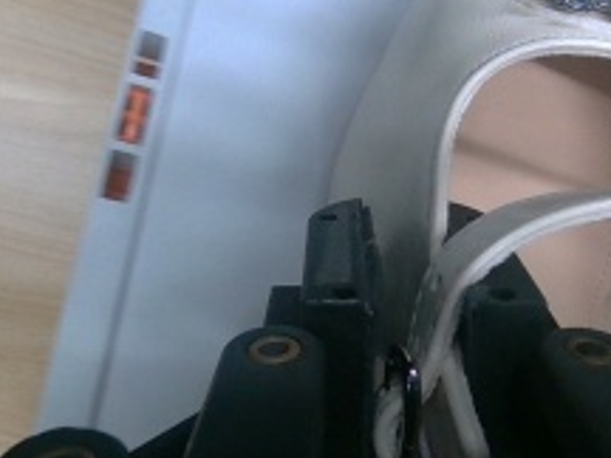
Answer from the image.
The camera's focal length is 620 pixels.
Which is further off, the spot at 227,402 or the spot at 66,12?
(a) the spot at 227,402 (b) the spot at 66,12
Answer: (b)
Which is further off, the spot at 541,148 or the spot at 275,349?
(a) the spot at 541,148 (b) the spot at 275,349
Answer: (a)
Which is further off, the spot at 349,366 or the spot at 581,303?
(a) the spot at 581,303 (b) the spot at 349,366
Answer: (a)
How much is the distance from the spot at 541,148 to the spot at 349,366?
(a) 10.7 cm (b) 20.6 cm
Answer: (a)
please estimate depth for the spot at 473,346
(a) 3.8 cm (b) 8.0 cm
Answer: (b)
